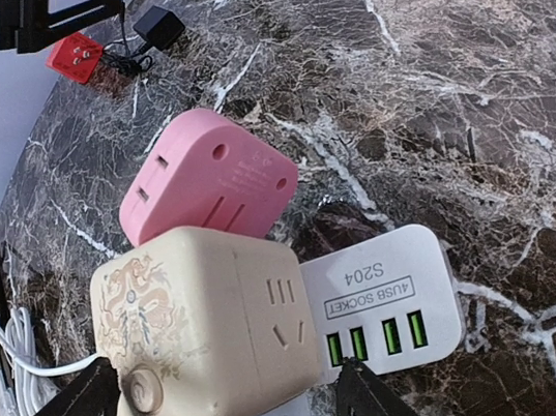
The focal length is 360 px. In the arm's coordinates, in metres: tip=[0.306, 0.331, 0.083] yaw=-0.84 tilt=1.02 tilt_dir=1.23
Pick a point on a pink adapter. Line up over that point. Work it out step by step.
Pink adapter: at (208, 179)
Where the gripper would land: (228, 378)
Gap right in the picture ≈ -0.004 m
Gap up in the picture ≈ 0.063 m
Picture right, in the arm's axes = (cos(yaw), sin(yaw)) = (cos(-0.84), sin(-0.84)) = (0.667, -0.745)
Picture up, in the arm's axes = (-sin(yaw), cos(yaw)) = (0.745, 0.667)
Move = gap right · picture right + gap up · picture up = -0.004 · (0.667, -0.745) + 0.063 · (0.745, 0.667) = (0.044, 0.045) m
New position = tip + move = (0.306, 0.331) + (0.044, 0.045) = (0.350, 0.376) m
Distance to move = √(0.044² + 0.045²) = 0.063 m
Already lined up (within 0.02 m)? 0.063 ≥ 0.02, so no
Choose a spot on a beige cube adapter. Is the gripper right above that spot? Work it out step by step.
Beige cube adapter: at (205, 327)
Where the gripper would land: (228, 378)
Gap right in the picture ≈ 0.008 m, after correcting for the viewing angle (in raw pixels, the point is left of the landing spot)
Gap up in the picture ≈ 0.015 m
Picture right, in the arm's axes = (cos(yaw), sin(yaw)) = (cos(-0.84), sin(-0.84)) = (0.667, -0.745)
Picture up, in the arm's axes = (-sin(yaw), cos(yaw)) = (0.745, 0.667)
Move = gap right · picture right + gap up · picture up = 0.008 · (0.667, -0.745) + 0.015 · (0.745, 0.667) = (0.017, 0.004) m
New position = tip + move = (0.306, 0.331) + (0.017, 0.004) = (0.323, 0.335) m
Distance to move = √(0.017² + 0.004²) = 0.017 m
Lined up (within 0.02 m)? 0.017 < 0.02, so yes
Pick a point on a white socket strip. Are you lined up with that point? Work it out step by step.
White socket strip: at (382, 301)
Where the gripper would land: (228, 378)
Gap right in the picture ≈ 0.036 m
Gap up in the picture ≈ 0.022 m
Picture right, in the arm's axes = (cos(yaw), sin(yaw)) = (cos(-0.84), sin(-0.84)) = (0.667, -0.745)
Picture up, in the arm's axes = (-sin(yaw), cos(yaw)) = (0.745, 0.667)
Move = gap right · picture right + gap up · picture up = 0.036 · (0.667, -0.745) + 0.022 · (0.745, 0.667) = (0.040, -0.012) m
New position = tip + move = (0.306, 0.331) + (0.040, -0.012) = (0.346, 0.319) m
Distance to move = √(0.040² + (-0.012)²) = 0.042 m
Lined up (within 0.02 m)? 0.042 ≥ 0.02, so no
